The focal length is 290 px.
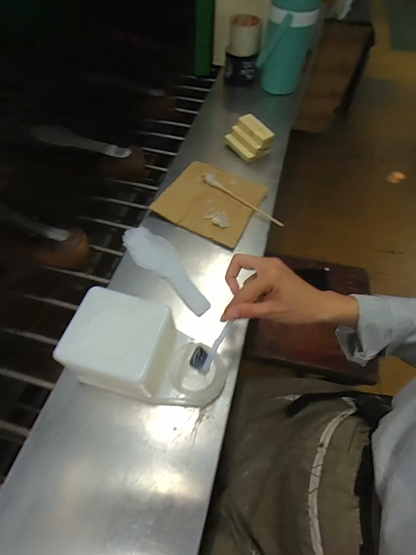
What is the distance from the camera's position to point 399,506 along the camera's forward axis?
239mm

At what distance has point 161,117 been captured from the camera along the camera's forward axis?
823 millimetres

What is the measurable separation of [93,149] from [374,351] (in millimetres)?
652

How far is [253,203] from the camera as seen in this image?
57.8 cm

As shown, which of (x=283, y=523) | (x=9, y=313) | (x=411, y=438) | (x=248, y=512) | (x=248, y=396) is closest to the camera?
(x=411, y=438)

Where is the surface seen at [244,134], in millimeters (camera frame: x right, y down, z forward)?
(81, -318, 652)

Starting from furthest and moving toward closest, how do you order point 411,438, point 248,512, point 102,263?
point 102,263 > point 248,512 > point 411,438

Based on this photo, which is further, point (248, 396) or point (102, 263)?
point (102, 263)

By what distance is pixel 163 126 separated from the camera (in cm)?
82.8

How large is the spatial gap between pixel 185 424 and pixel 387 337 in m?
0.27

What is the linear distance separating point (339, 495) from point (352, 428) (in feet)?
0.26

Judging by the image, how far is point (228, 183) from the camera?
0.61 m

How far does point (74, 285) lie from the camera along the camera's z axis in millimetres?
657

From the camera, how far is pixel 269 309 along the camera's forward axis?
343 millimetres

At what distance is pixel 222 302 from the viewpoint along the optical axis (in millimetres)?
470

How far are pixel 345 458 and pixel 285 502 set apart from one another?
4.42 inches

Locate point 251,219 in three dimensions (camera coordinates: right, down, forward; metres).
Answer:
(0.084, -0.112, 0.565)

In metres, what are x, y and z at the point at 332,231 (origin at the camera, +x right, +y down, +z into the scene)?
(0.743, -0.272, 1.747)

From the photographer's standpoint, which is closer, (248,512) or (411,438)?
(411,438)

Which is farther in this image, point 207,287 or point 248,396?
point 248,396

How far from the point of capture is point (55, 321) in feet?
2.14

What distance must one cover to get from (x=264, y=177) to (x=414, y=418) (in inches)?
20.00

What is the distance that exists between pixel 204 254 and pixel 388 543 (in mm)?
410
